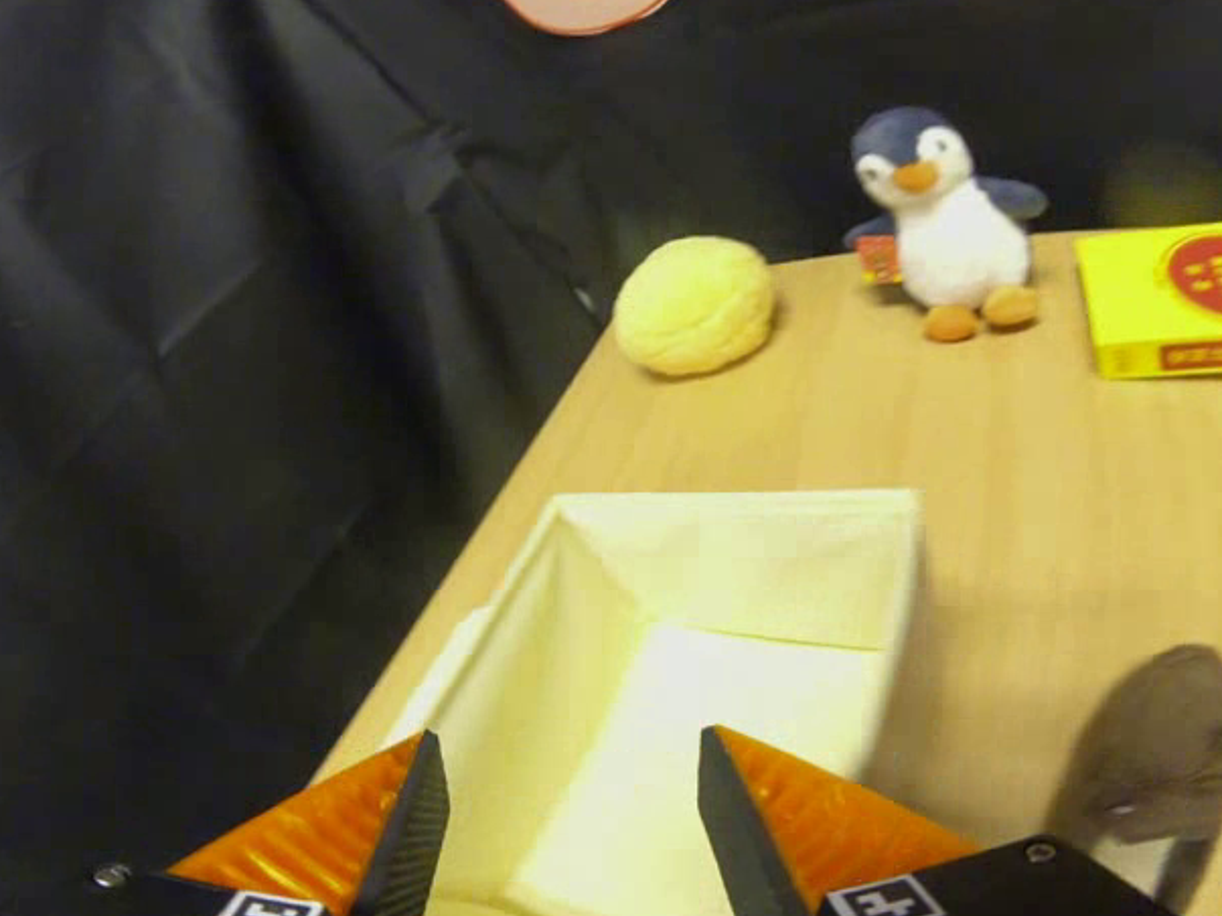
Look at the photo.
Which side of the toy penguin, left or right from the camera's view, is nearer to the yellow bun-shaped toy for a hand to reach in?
Left
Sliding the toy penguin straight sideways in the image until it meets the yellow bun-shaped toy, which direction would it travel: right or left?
Left
